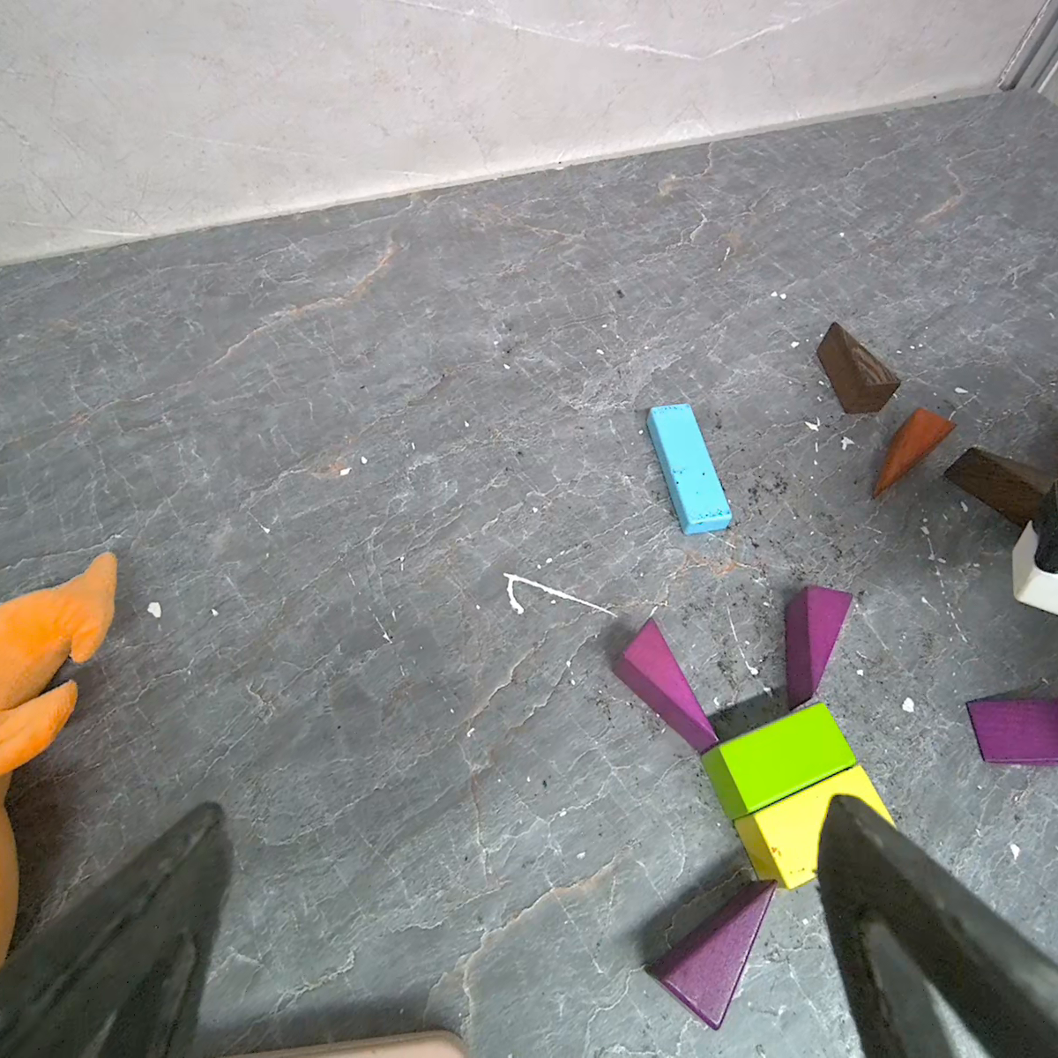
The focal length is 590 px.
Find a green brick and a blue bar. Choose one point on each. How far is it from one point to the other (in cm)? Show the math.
Green brick: pixel (787, 755), depth ≈ 27.8 cm
Blue bar: pixel (688, 468), depth ≈ 37.6 cm
Gap in the image plane ≈ 13.4 cm
Depth gap = 37.6 − 27.8 = 9.8 cm
Distance = √(gap in the image plane² + depth gap²) = √(13.4² + 9.8²) = 16.6 cm
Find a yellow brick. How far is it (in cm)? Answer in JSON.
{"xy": [776, 831], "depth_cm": 26.2}
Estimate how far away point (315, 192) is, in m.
0.524
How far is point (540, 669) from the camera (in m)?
0.324
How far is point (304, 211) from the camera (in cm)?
51.1
